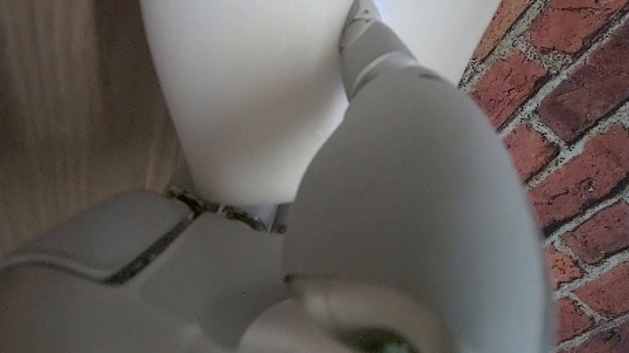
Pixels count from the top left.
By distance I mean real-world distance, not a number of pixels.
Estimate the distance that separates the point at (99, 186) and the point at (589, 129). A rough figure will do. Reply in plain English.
The Euclidean distance from the point at (99, 186) to the point at (589, 129) measures 48 cm.
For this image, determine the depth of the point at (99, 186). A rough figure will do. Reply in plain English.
The distance between the lens and the point at (99, 186) is 17 cm.
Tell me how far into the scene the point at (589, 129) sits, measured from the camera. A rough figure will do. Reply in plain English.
In camera coordinates, the point at (589, 129) has a depth of 35 cm.
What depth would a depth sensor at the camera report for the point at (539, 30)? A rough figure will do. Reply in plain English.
The depth of the point at (539, 30) is 34 cm.
